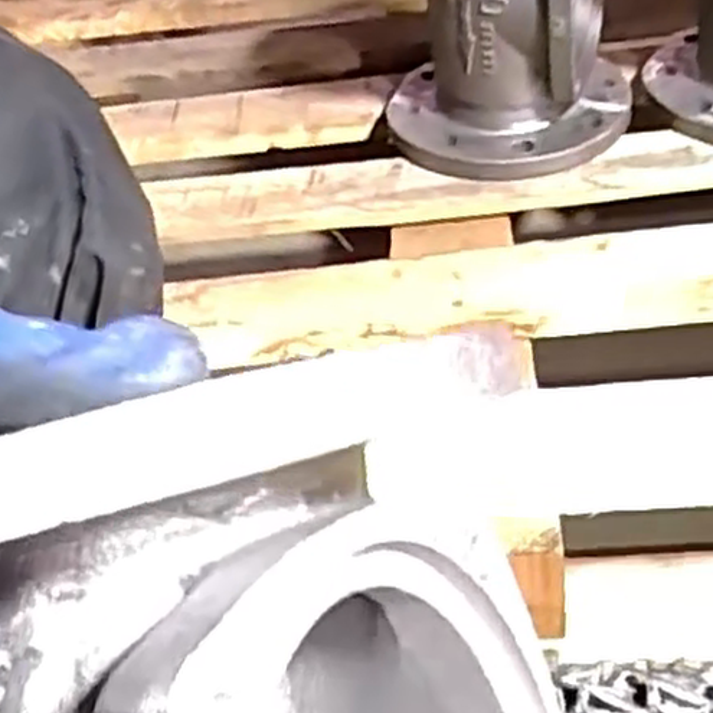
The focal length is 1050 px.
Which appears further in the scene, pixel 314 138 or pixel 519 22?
pixel 314 138

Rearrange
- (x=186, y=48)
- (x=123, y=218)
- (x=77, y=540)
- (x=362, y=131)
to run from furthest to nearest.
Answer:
(x=186, y=48) > (x=362, y=131) > (x=123, y=218) > (x=77, y=540)

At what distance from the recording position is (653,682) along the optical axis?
438 millimetres

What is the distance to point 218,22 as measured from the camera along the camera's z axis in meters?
1.140

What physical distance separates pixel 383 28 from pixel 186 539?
895 mm

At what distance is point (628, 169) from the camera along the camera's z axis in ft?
2.552

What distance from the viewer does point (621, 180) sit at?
771 millimetres

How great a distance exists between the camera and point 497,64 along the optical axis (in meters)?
0.758

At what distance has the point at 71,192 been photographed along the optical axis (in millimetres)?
332

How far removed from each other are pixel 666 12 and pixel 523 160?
0.327 meters

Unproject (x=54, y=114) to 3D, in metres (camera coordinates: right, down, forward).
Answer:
(-0.095, -0.076, 0.325)

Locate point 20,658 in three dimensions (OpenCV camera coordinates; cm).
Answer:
(-6.6, 5.9, 20.9)

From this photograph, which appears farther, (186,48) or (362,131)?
(186,48)

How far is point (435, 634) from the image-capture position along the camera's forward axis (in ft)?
0.913

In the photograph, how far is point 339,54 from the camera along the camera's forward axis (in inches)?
39.51

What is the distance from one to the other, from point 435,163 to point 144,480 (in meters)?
0.663

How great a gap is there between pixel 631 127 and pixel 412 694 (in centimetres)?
63.4

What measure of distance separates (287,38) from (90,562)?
0.910m

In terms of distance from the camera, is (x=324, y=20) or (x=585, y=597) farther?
(x=324, y=20)

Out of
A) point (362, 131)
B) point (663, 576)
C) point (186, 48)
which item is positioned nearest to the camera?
point (663, 576)

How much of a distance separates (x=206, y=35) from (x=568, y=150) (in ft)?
1.559

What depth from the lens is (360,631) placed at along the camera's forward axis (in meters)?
0.294

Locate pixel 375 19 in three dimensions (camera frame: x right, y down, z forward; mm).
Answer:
(19, -343, 1050)
